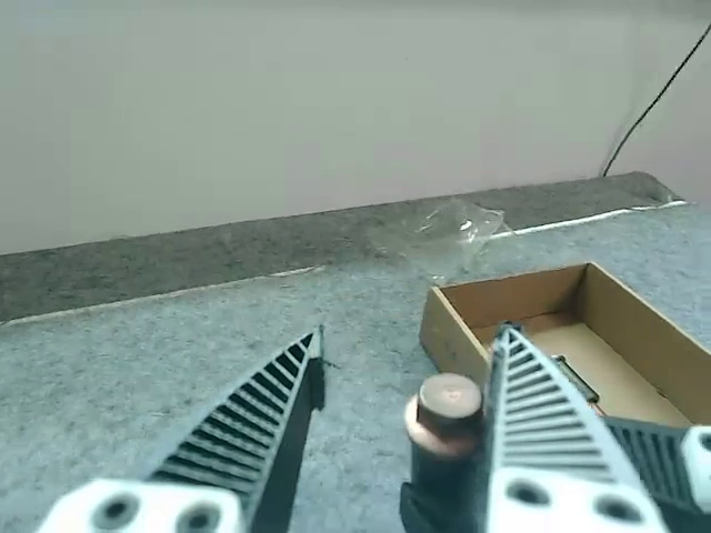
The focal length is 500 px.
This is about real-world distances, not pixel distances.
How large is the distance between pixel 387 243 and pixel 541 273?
6.15 inches

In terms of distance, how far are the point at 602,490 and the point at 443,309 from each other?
26.2 centimetres

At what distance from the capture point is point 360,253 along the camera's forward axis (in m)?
0.47

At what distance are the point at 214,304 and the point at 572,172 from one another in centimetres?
50.6

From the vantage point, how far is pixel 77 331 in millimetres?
361

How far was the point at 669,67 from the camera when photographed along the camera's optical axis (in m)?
0.64

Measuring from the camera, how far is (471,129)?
56.1cm

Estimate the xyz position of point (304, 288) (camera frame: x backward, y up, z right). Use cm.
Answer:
(-42.2, -1.9, -4.3)

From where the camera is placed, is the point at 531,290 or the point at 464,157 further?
the point at 464,157

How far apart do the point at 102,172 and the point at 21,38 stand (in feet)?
0.37

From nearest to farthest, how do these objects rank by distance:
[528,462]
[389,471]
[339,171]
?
1. [528,462]
2. [389,471]
3. [339,171]

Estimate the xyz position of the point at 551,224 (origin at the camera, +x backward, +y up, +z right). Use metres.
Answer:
(-0.544, 0.044, 0.212)

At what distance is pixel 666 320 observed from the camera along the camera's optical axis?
1.125ft

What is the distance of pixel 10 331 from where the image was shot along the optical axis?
35.6cm

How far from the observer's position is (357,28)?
45.0cm

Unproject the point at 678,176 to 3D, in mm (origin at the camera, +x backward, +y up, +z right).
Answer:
(-767, 136, 492)

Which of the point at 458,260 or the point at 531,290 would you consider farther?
the point at 458,260

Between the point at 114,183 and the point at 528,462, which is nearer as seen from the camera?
the point at 528,462

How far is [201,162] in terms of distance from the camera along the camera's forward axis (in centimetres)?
45.8

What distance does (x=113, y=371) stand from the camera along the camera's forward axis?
0.33 meters

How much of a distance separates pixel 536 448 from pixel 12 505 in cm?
28.1

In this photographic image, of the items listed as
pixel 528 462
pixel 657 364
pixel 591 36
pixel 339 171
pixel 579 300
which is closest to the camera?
pixel 528 462

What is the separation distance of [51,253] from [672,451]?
1.540 ft
